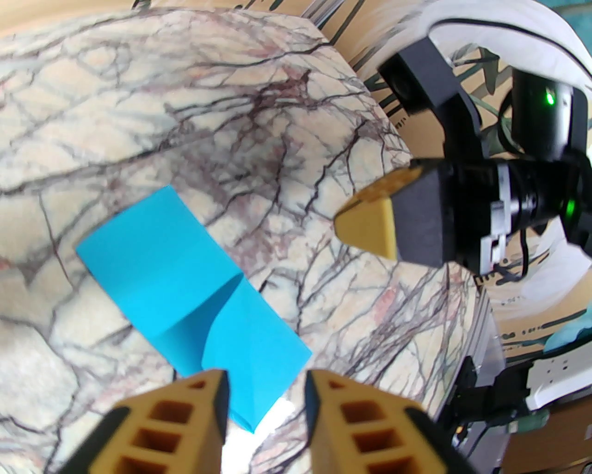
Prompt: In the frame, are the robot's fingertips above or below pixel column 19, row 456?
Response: above

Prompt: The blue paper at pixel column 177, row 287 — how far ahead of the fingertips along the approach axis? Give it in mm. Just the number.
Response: 120

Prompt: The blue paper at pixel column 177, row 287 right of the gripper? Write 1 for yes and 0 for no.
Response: 0

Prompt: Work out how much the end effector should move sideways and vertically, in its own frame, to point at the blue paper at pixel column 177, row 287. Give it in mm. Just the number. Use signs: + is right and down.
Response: (-58, 58)

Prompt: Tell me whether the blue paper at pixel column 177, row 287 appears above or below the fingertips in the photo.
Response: above

